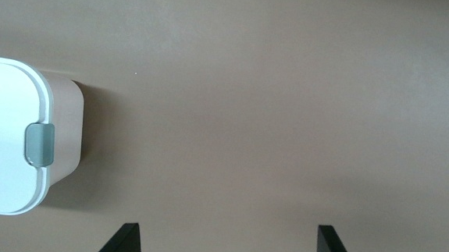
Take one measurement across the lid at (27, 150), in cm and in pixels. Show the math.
Physical size ≈ 22.5 cm
Edge pixels: (27, 65), (27, 211)
Size in pixels = 211 - 65 = 146 px
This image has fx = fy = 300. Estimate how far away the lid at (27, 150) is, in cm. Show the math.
Depth = focal length × physical size / size in pixels = 300 × 22.5 / 146 = 46.2 cm
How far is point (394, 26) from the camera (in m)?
0.57
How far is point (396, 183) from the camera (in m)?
0.60
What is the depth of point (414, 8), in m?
0.56
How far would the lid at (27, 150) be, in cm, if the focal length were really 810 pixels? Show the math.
Depth = focal length × physical size / size in pixels = 810 × 22.5 / 146 = 124.8 cm
